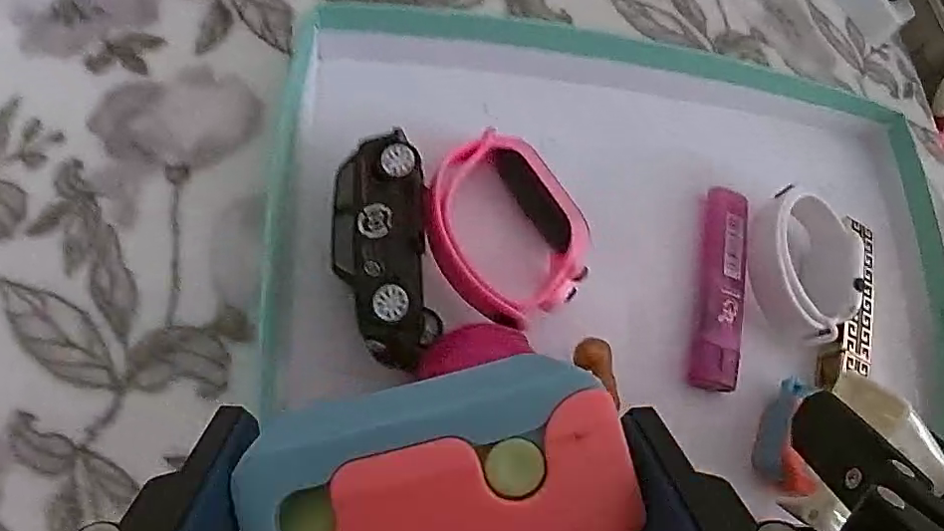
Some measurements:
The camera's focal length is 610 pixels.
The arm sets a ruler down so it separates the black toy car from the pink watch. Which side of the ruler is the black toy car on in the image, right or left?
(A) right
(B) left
(B) left
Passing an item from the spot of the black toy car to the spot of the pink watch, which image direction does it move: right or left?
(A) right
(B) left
(A) right
